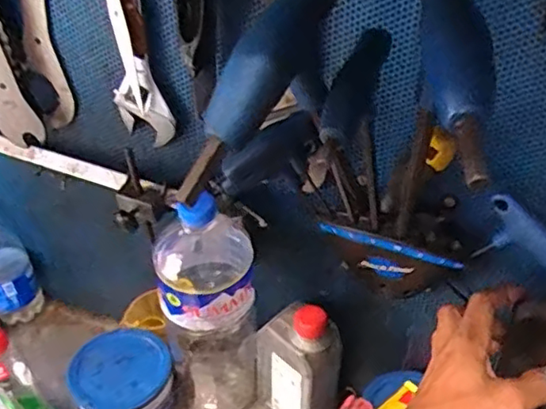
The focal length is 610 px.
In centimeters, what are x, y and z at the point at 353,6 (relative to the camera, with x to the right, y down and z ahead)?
(4.7, -11.5, 35.9)

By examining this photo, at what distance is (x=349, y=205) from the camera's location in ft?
1.63

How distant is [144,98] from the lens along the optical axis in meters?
0.58

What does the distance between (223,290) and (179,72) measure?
20.3 cm

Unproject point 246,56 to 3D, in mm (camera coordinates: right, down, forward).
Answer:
(-12, -72, 303)

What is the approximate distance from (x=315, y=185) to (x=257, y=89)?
0.25m

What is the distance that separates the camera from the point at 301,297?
25.43 inches

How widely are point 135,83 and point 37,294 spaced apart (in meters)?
0.37

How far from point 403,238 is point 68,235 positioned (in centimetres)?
44.6

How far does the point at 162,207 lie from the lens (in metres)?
0.62

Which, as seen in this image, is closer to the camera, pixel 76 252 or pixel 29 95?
pixel 29 95

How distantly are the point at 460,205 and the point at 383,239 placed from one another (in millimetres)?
75

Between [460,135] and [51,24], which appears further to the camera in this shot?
[51,24]

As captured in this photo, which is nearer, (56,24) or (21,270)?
(56,24)

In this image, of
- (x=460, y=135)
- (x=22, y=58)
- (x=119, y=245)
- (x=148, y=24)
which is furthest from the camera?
(x=119, y=245)

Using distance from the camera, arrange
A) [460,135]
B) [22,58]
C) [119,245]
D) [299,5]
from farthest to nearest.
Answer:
[119,245]
[22,58]
[299,5]
[460,135]

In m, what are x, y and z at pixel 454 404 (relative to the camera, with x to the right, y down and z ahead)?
(0.122, 0.135, 0.400)

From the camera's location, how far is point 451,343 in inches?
17.33

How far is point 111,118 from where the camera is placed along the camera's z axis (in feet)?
2.00

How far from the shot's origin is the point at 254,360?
0.65 m

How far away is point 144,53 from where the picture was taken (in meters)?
0.56

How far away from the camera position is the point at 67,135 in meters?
0.65

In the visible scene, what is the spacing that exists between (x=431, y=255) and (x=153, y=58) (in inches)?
11.87
